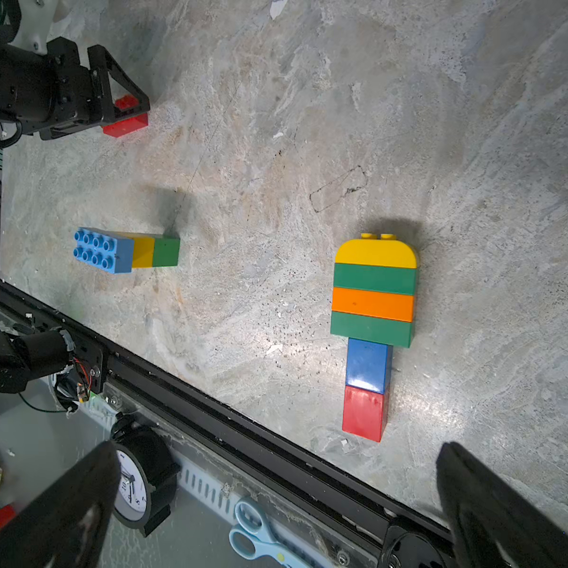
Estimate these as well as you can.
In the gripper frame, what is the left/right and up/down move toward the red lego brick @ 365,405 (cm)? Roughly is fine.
right 7 cm, down 12 cm
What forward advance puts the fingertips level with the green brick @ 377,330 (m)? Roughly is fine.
roughly 0.15 m
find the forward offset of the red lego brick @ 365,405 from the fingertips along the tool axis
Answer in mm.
roughly 132 mm
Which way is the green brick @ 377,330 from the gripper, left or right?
right
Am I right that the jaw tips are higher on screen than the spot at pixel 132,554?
yes
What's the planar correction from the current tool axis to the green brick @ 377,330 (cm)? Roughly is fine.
right 8 cm, down 6 cm
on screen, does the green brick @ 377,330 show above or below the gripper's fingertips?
above
